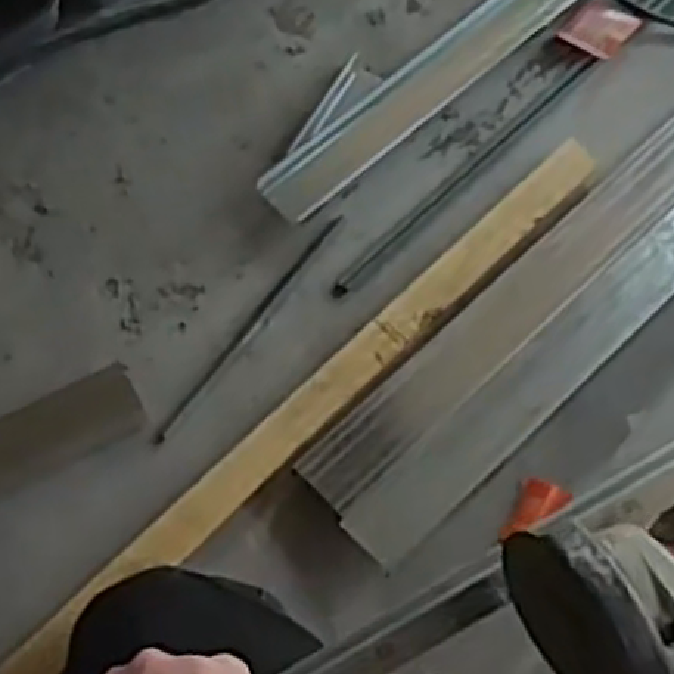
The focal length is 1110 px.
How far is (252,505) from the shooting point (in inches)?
31.41

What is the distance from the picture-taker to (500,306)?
84.3 cm

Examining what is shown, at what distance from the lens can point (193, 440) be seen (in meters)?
0.799

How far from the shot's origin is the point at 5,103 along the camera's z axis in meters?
0.879

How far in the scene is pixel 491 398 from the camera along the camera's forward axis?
811 mm

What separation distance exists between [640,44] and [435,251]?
261 millimetres

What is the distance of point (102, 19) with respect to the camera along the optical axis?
2.962ft

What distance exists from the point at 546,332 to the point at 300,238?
19.6cm

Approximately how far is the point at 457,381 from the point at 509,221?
0.140 m

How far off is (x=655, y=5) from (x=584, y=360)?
1.115ft

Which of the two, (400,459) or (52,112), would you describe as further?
(52,112)

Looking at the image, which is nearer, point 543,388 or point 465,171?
point 543,388

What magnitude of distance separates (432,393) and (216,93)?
302 mm

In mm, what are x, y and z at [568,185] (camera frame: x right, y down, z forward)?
(180, -120, 887)

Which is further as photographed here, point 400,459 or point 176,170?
point 176,170

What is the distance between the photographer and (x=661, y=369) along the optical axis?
856 millimetres

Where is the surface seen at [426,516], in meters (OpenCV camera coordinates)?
(0.059, 0.120, 0.775)

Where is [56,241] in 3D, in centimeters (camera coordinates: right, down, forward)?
(-22.0, -7.5, 85.0)

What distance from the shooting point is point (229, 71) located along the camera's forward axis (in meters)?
0.898

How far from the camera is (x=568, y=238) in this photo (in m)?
0.871

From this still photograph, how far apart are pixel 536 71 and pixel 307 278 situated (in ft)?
0.889
